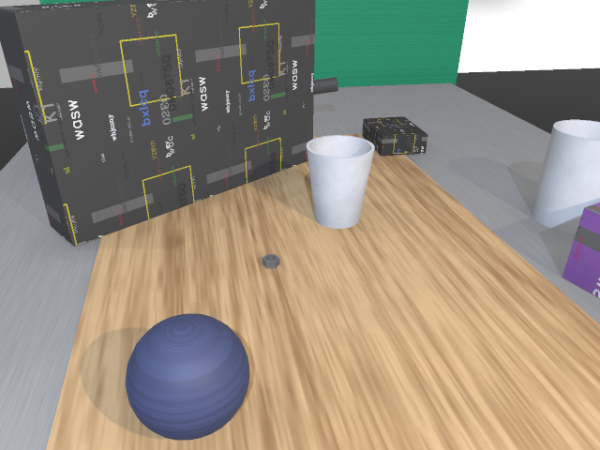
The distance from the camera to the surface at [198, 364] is 243 mm.
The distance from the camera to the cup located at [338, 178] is 452 mm.
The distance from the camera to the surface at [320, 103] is 907 mm.
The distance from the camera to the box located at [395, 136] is 652 mm.
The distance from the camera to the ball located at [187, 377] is 240 mm.
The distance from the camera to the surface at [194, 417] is 242 mm.
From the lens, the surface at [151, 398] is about 240 mm away.
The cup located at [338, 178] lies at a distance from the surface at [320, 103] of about 489 mm.
